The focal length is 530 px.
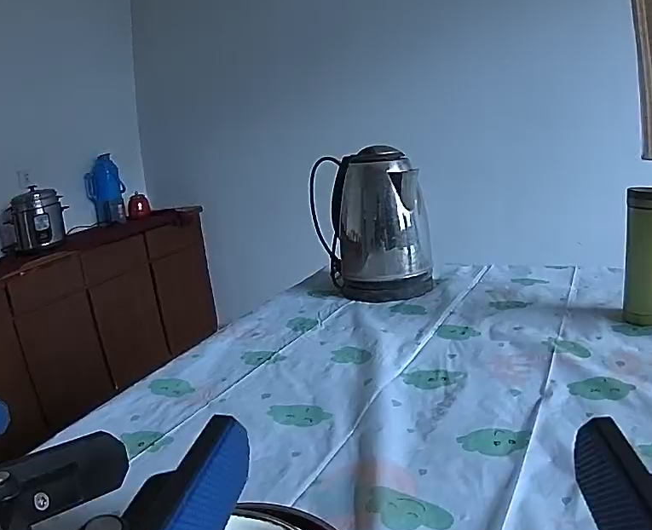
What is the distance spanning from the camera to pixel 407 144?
2126 millimetres

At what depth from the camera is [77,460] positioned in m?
0.133

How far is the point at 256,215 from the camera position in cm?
260.4

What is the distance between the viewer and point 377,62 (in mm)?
2088

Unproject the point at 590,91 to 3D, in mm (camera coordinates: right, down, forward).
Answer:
(965, -666, 1707)

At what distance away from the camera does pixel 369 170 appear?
842 millimetres

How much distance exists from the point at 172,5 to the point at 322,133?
3.964 ft

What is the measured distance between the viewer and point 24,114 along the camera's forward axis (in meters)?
2.196

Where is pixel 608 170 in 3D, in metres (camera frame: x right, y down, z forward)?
(1.052, -0.368, 1.752)

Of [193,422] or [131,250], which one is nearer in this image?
[193,422]

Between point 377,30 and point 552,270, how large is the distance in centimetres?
154.0

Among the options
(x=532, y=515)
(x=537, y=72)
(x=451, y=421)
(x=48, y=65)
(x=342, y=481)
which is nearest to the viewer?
(x=532, y=515)

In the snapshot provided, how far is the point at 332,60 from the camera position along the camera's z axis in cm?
218.4

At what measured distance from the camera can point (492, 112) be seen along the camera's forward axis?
191.5 centimetres

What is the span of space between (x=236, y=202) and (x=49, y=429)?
143.1 cm

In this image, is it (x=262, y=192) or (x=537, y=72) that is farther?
(x=262, y=192)

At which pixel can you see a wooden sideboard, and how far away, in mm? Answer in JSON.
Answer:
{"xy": [63, 311], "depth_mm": 2035}

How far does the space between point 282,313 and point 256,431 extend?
0.357m
